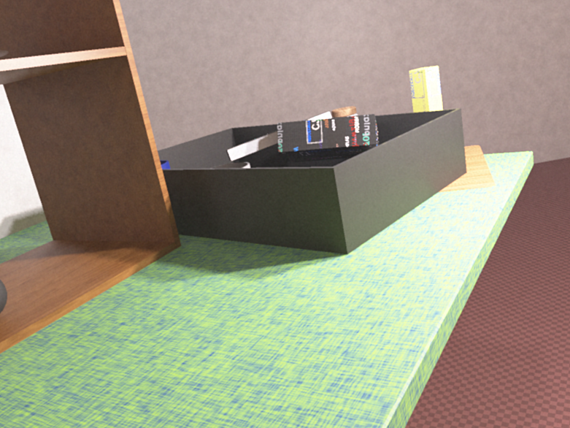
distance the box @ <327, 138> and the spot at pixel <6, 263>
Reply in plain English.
60.8 cm

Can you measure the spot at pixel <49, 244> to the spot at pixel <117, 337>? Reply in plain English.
It's about 48.8 cm.

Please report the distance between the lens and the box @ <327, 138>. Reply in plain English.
About 94.2 cm.

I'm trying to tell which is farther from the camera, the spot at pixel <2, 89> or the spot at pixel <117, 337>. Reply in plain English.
The spot at pixel <2, 89>, I'd say.

